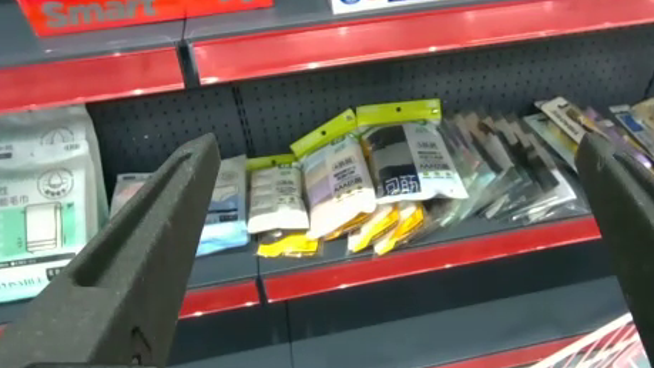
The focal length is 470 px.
farthest of the spot at pixel (341, 330) and the spot at pixel (43, 119) = spot at pixel (341, 330)
distance the spot at pixel (597, 264) to the spot at pixel (43, 119) (mm) = 1219
the spot at pixel (493, 193) depth (mm) = 789
the spot at pixel (483, 291)-the spot at pixel (43, 220) closer to camera = spot at pixel (43, 220)
